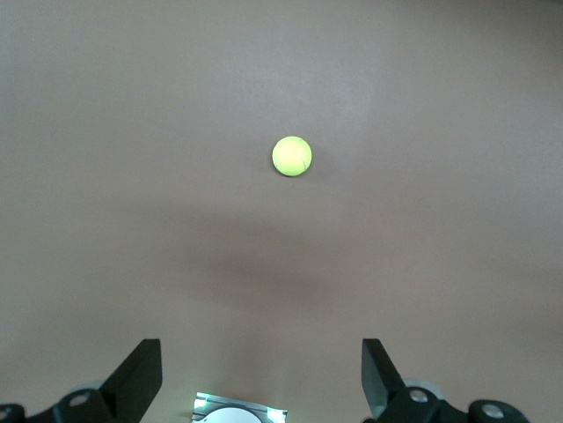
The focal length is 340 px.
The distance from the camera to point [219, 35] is 571 millimeters.
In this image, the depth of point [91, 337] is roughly 678 millimeters.
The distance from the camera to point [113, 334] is 678 millimeters.
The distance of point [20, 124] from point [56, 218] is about 174 millimeters.
